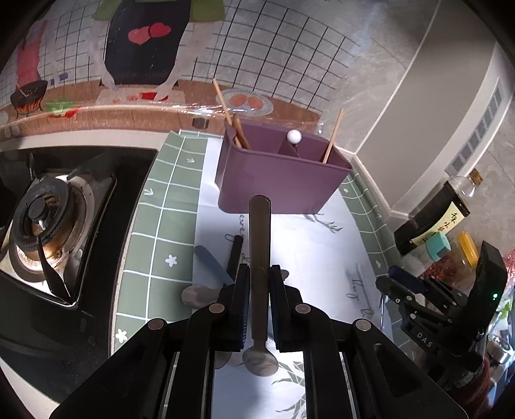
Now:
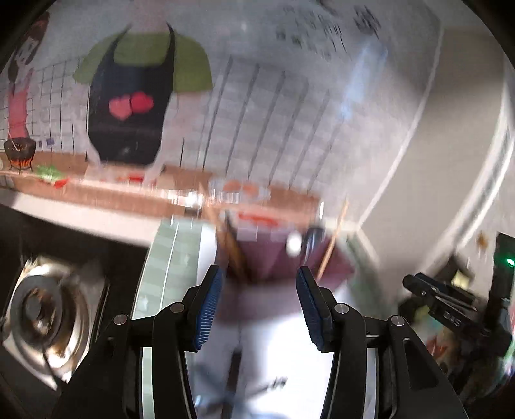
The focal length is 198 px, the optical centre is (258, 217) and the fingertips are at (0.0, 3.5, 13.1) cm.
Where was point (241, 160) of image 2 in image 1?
[247, 76]
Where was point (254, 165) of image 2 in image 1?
[259, 80]
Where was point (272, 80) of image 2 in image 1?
[278, 10]
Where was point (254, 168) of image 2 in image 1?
[258, 83]
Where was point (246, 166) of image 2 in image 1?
[251, 82]
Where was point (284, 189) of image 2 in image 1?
[285, 102]
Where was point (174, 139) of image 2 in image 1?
[188, 59]
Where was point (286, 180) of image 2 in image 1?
[288, 93]
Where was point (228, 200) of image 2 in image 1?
[234, 109]
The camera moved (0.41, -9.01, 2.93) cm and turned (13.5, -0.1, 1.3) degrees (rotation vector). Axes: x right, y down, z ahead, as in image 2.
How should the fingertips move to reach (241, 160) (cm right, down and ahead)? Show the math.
Match in image 1: (247, 76)
Lens distortion: too large to triangulate
Depth by eye ~ 32.6 cm
Right of the camera ~ -2.8 cm
Down from the camera ~ -9.8 cm
From the fingertips = (right, down, depth) - fingertips = (-2.8, -9.8, 32.6) - (0.0, 3.5, 13.1) = (-2.8, -13.3, 19.5) cm
Between the fingers? no
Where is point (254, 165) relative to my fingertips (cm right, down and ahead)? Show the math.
Match in image 1: (259, 80)
Lens distortion: too large to triangulate
Depth by eye ~ 33.5 cm
Right of the camera ~ -0.7 cm
Down from the camera ~ -9.1 cm
From the fingertips = (right, down, depth) - fingertips = (-0.7, -9.1, 33.5) - (0.0, 3.5, 13.1) = (-0.7, -12.6, 20.4) cm
Between the fingers? no
